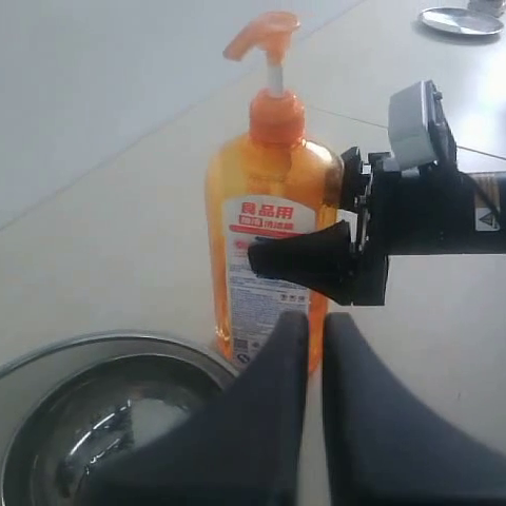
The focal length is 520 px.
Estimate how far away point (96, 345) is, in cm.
36.8
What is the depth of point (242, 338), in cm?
37.6
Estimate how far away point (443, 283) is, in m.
0.546
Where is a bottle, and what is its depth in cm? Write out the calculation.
Pixel: (273, 179)
Opposite edges: (206, 184), (338, 199)
Size in the image = √((338 - 206)² + (199 - 184)²) = 133 px
Physical size ≈ 8.1 cm
Distance from the camera = focal length · physical size / size in the image = 520 · 8.1 / 133 = 31.7 cm
